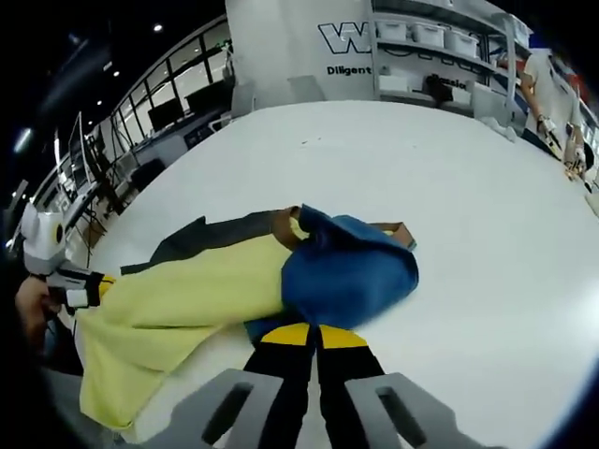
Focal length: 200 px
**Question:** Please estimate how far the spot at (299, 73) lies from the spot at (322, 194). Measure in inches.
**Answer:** Approximately 97.1 in.

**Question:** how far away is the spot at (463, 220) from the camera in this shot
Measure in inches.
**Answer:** Approximately 7.3 in.

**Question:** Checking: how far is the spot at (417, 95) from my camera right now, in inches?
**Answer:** Approximately 50.8 in.

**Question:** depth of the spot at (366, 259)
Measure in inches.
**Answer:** Approximately 5.4 in.

